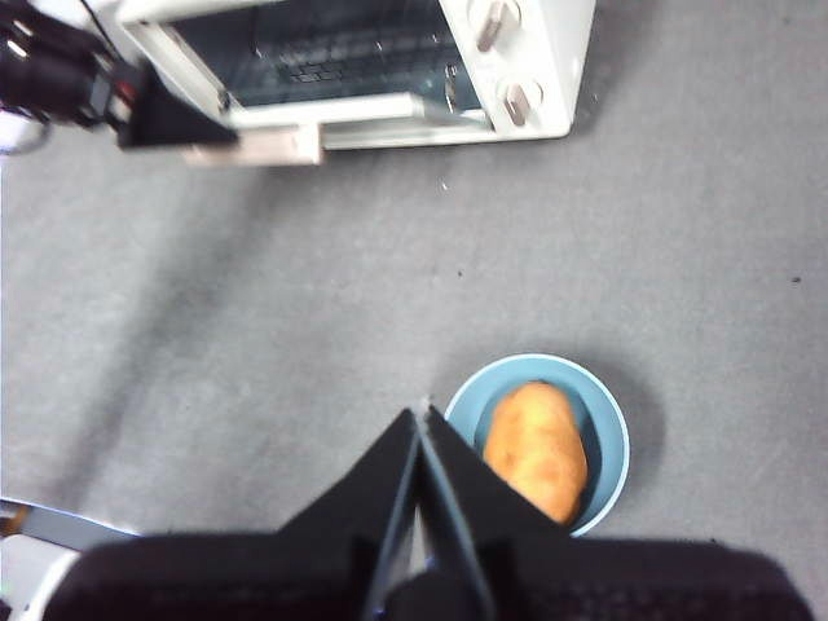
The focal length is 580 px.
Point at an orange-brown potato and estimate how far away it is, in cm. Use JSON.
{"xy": [533, 449], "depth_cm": 36.1}
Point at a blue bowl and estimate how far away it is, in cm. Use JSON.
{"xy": [599, 417], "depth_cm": 38.1}
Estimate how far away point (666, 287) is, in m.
0.435
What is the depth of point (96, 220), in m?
0.731
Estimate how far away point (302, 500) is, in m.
0.471
